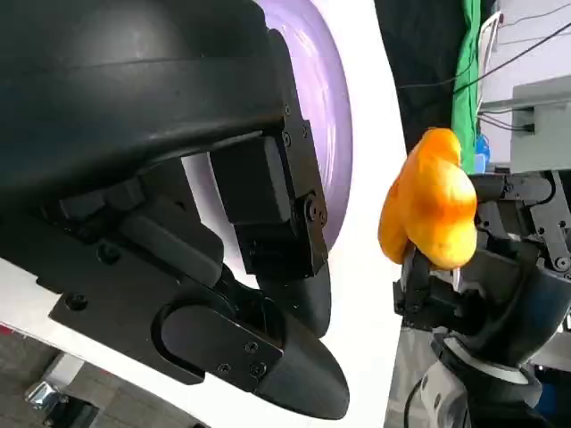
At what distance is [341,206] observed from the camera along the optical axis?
0.309m

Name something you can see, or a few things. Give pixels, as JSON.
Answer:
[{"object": "held roll", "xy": [428, 209]}, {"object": "plate", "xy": [330, 117]}]
